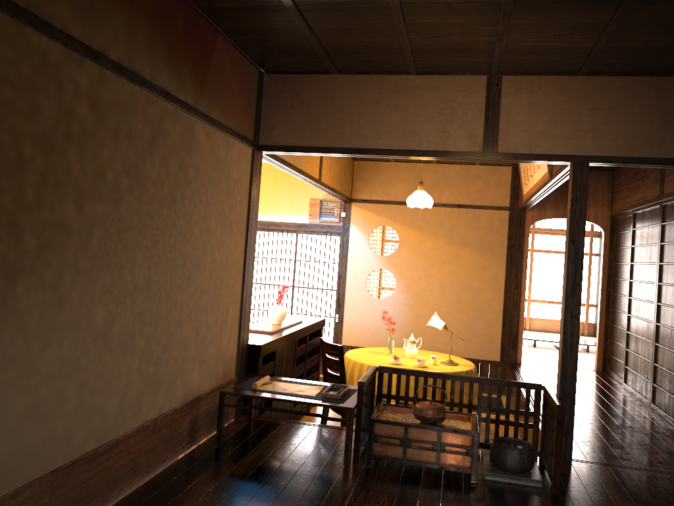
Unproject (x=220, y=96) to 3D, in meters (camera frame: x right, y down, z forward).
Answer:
(-0.74, -0.89, 3.73)

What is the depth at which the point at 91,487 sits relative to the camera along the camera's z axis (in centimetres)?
262

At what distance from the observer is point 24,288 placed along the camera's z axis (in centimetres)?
215

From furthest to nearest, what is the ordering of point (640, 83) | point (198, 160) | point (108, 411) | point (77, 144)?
1. point (640, 83)
2. point (198, 160)
3. point (108, 411)
4. point (77, 144)

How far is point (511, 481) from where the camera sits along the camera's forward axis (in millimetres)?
3431

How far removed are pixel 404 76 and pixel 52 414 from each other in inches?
122

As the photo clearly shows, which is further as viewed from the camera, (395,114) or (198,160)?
(395,114)

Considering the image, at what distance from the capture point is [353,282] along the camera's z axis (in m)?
8.17

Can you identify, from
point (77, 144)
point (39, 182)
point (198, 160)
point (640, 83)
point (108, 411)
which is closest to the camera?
point (39, 182)

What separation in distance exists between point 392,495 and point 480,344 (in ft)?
16.1

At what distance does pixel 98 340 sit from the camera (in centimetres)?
261

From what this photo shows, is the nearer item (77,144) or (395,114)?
(77,144)

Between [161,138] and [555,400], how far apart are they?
269cm

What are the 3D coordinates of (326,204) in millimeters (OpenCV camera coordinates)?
(-154, -447, 8284)

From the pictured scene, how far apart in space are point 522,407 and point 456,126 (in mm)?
3156

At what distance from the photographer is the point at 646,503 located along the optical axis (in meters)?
3.27

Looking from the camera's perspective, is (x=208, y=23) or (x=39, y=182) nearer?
(x=39, y=182)

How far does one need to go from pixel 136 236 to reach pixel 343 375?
2.49 m

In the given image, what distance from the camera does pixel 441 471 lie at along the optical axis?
3538 millimetres

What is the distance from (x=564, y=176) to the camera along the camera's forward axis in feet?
15.4

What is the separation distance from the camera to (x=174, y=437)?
133 inches

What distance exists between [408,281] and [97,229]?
19.2ft

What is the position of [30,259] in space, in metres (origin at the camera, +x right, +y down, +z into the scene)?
(-1.14, 0.09, 2.17)
